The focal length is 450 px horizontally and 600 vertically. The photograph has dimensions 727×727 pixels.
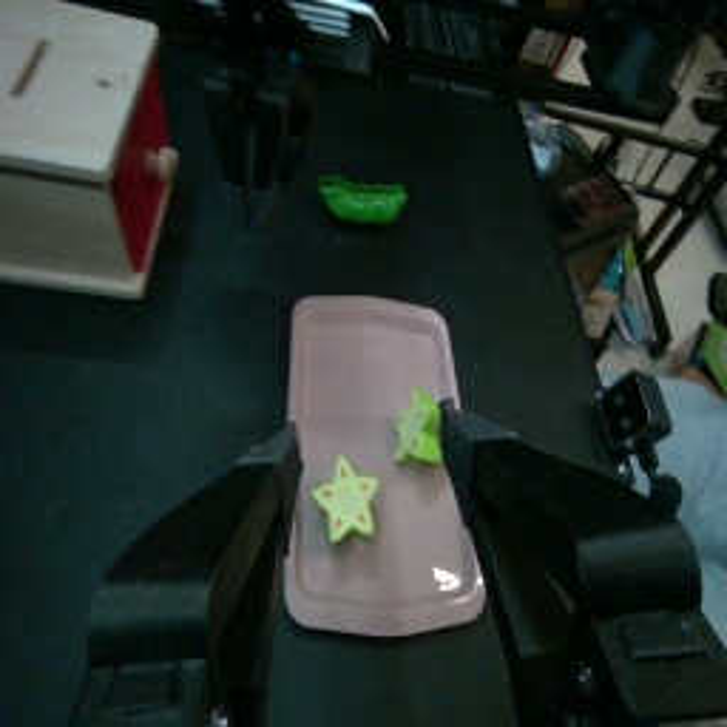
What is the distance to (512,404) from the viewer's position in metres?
0.407

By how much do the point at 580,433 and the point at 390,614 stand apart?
222 mm

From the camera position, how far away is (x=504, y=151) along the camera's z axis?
55.9cm

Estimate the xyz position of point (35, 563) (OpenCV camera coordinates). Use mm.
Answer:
(-217, 97, 290)

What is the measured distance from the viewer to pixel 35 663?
26.9 centimetres

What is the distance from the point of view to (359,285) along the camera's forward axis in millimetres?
431

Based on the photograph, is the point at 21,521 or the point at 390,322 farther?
the point at 390,322

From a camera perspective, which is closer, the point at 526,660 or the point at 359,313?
the point at 526,660

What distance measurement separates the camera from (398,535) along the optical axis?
33.9 centimetres

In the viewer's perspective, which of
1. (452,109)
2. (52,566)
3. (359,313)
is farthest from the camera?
(452,109)

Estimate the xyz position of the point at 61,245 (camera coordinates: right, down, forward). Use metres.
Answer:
(-0.241, -0.072, 0.350)

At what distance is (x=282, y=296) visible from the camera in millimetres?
410

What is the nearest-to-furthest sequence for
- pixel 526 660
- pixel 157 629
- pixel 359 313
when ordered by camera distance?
pixel 157 629 → pixel 526 660 → pixel 359 313

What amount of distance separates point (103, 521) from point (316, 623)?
6.20 inches

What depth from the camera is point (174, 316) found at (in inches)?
14.98

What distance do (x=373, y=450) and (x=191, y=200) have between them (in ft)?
0.851

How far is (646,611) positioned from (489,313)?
1.277 ft

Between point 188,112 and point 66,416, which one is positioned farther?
point 188,112

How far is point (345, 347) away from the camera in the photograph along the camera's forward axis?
39.5 centimetres

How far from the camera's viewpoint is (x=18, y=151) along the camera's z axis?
0.991 ft

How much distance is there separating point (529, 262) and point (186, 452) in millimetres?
374

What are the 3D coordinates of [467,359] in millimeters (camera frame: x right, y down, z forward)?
(96, -5, 419)

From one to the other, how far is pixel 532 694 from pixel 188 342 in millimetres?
339
